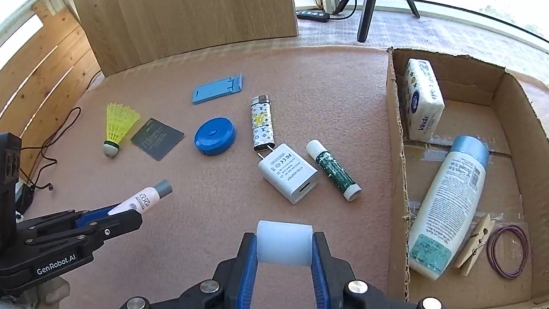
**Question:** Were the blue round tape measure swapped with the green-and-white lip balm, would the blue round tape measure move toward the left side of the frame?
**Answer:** No.

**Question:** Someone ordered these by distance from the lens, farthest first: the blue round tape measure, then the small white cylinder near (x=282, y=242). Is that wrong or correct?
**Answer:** Correct.

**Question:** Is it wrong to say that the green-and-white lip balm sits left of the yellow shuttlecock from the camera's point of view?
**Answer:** Yes.

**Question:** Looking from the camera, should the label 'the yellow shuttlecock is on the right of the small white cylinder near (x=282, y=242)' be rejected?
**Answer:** Yes.

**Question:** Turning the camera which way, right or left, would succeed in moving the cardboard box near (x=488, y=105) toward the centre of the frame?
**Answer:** Right.

